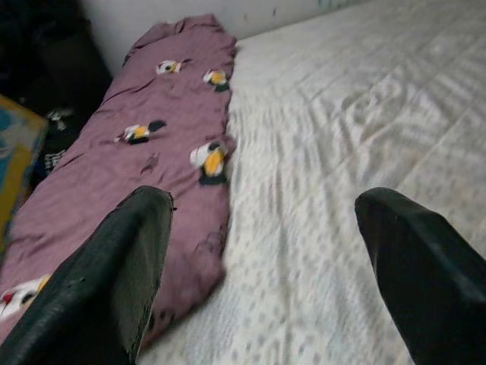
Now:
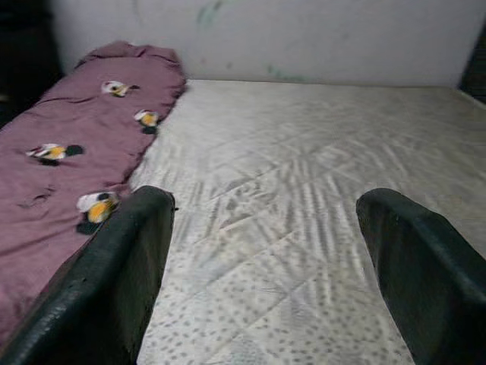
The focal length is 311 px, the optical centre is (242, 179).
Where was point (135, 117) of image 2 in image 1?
[204, 79]
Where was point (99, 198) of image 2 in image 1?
[210, 149]
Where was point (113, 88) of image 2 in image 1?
[167, 68]
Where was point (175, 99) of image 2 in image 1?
[232, 59]
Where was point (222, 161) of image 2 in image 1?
[319, 88]
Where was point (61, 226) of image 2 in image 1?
[185, 184]
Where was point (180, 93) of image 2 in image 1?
[235, 53]
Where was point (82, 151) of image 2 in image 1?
[165, 124]
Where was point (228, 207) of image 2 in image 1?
[356, 123]
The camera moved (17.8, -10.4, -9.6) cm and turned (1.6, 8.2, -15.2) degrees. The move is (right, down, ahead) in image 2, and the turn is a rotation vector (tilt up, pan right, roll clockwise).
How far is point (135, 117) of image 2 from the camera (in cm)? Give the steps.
In image 1: (204, 79)
Lens distortion: small
Corrected for the turn = (204, 79) rotated by (-1.6, -8.2, 15.2) degrees = (186, 74)
Shift in x = 186 − 135 = 51 px
Pixels from centre = 186 − 242 = -56 px
Depth = (focal length × move right − pixels from centre × move ahead) ÷ shift = (311 × 17.8 − (-56) × (-9.6)) ÷ 51 = (5535.8 − 537.6) ÷ 51 = 4998.2 ÷ 51 = 98.0 cm
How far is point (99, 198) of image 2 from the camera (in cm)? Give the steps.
In image 1: (210, 149)
Lens distortion: small
Corrected for the turn = (210, 149) rotated by (-1.6, -8.2, 15.2) degrees = (173, 144)
Shift in x = 173 − 99 = 74 px
Pixels from centre = 173 − 242 = -69 px
Depth = (focal length × move right − pixels from centre × move ahead) ÷ shift = (311 × 17.8 − (-69) × (-9.6)) ÷ 74 = (5535.8 − 662.4) ÷ 74 = 4873.4 ÷ 74 = 65.9 cm
